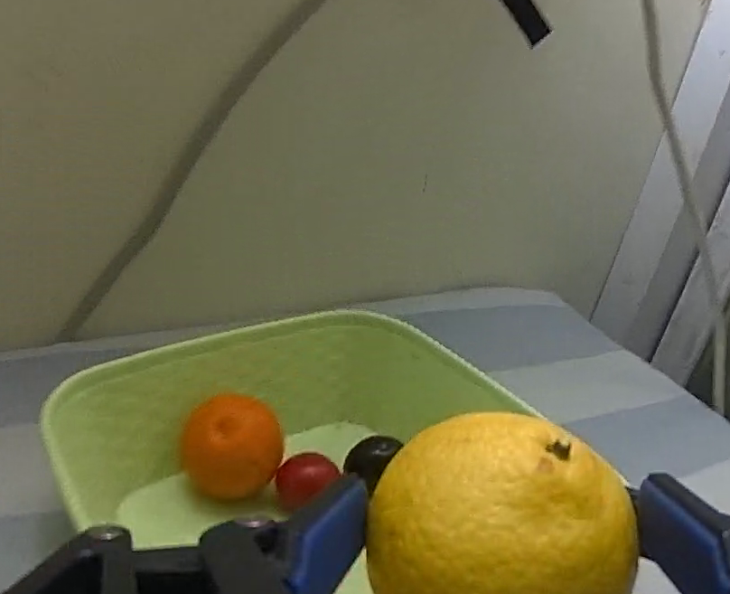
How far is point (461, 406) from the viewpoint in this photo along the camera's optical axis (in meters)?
0.29

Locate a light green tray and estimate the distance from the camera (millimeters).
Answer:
(136, 380), 258 millimeters

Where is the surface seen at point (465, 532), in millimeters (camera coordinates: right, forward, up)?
(17, 115, -42)

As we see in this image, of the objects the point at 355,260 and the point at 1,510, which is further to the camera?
the point at 355,260

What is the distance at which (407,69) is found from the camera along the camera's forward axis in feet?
1.25

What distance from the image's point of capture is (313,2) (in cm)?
33.5

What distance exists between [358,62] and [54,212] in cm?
18.4

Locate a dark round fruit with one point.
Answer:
(371, 457)

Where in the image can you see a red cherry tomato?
(308,479)

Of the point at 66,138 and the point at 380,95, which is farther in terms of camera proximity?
the point at 380,95

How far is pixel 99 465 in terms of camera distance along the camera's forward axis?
242 millimetres

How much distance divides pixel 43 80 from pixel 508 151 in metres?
0.30

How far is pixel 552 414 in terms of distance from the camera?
36.4 cm

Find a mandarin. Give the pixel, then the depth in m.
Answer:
(231, 445), 0.251 m

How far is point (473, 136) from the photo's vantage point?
428mm

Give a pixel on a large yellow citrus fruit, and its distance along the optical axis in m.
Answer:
(502, 540), 0.113 m

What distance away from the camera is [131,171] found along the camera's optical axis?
34.0cm

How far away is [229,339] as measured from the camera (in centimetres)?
28.4

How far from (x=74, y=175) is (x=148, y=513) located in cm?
17.5

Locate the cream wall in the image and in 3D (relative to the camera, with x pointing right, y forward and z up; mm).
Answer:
[46, 27], at (-159, 281, 127)

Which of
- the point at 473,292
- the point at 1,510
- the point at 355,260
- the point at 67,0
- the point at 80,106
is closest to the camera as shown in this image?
the point at 1,510

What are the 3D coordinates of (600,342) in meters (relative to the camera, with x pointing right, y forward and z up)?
(0.166, 0.457, -0.032)

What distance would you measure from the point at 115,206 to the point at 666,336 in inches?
18.29
